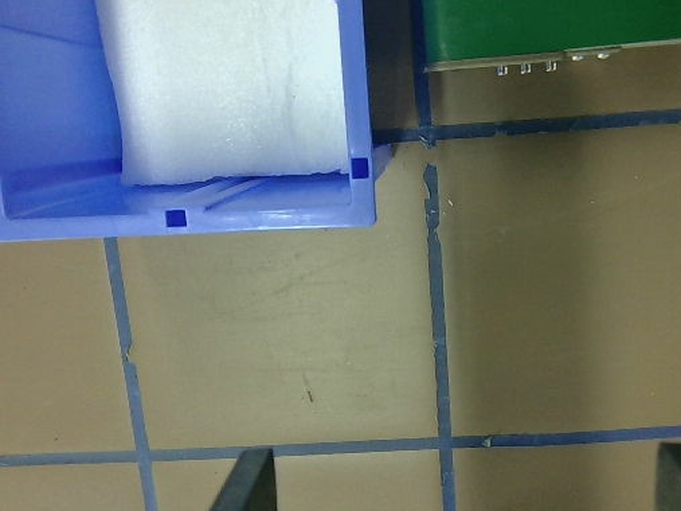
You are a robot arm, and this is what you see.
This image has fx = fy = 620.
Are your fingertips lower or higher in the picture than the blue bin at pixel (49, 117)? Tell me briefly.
The fingertips are lower in the picture.

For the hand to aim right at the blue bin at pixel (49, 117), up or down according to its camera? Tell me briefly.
Up from the camera's view.

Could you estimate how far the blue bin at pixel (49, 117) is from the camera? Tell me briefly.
Close to 35.4 centimetres.

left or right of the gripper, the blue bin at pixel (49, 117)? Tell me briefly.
Left for the blue bin at pixel (49, 117).

